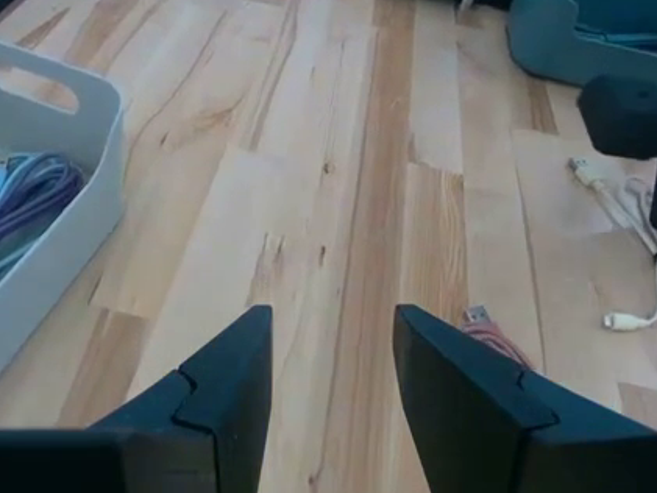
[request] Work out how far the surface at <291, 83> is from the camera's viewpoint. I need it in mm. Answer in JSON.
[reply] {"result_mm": 426}
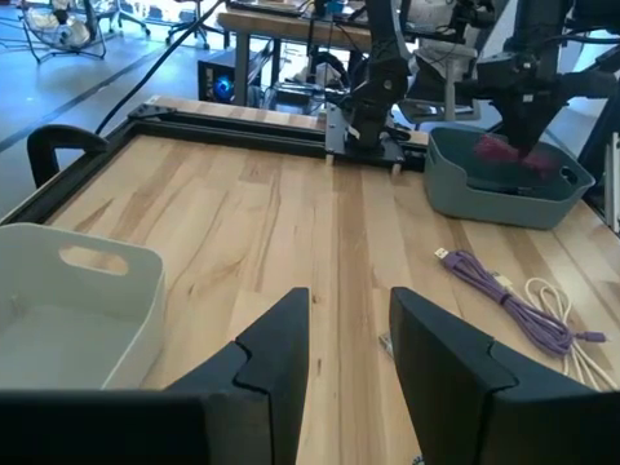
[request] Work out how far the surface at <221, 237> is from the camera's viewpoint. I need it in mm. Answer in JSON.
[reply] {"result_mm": 477}
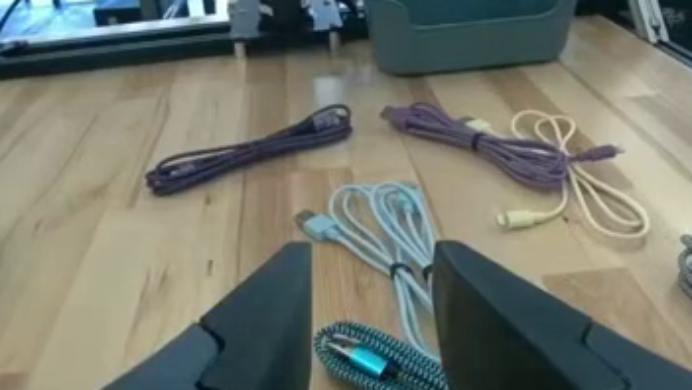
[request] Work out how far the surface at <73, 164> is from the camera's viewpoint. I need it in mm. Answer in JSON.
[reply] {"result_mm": 510}
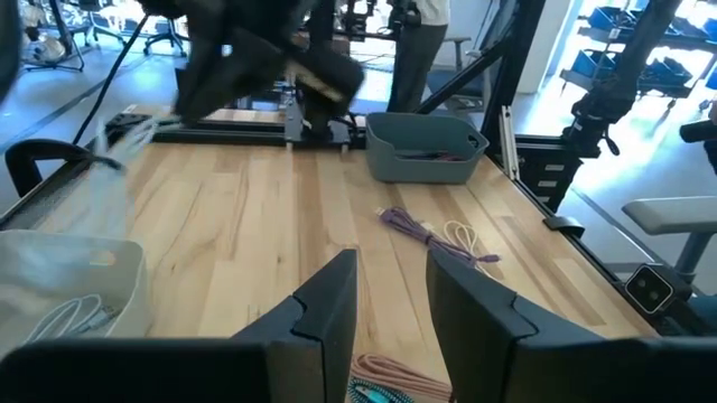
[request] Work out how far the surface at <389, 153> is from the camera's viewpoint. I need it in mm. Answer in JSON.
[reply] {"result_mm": 601}
